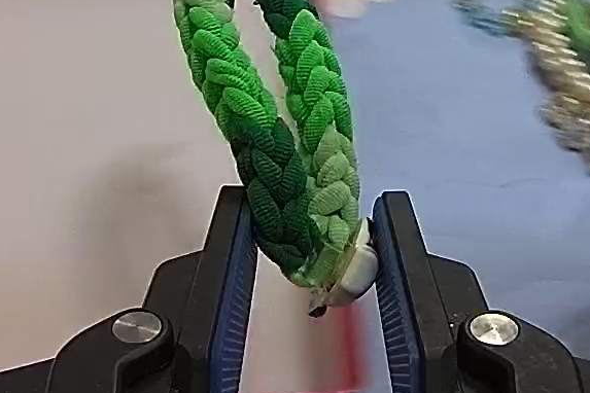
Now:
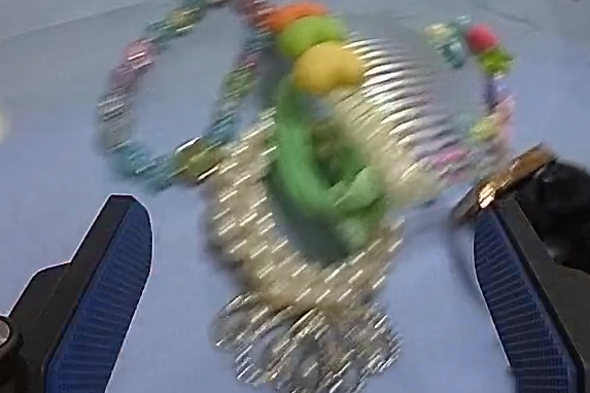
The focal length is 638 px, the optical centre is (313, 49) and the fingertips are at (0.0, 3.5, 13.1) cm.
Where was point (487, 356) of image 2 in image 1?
out of view
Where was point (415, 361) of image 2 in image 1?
out of view
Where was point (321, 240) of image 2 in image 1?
out of view
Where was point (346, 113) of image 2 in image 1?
out of view
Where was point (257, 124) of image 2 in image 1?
[550, 2]
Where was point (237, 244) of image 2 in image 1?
[551, 62]
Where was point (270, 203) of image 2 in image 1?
[565, 43]
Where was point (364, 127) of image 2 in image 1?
out of view
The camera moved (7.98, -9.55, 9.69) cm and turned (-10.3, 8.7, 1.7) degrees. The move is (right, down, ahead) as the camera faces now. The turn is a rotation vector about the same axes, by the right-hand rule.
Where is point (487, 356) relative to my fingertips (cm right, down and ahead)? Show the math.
Same point in image 1: out of view, so can't triangulate
Depth by eye ≈ 17.4 cm
Right of the camera ≈ 5.4 cm
Down from the camera ≈ 9.4 cm
Offset = (right, down, depth) - fingertips = (5.4, 9.4, 17.4) - (0.0, 3.5, 13.1) = (5.4, 5.9, 4.3) cm
Between the fingers? no
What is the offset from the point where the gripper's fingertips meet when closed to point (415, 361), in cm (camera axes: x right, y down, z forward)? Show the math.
Same point in image 1: out of view, so can't triangulate
Depth by eye ≈ 16.8 cm
Right of the camera ≈ 3.0 cm
Down from the camera ≈ 9.1 cm
Offset = (right, down, depth) - fingertips = (3.0, 9.1, 16.8) - (0.0, 3.5, 13.1) = (3.0, 5.6, 3.7) cm
Between the fingers? no
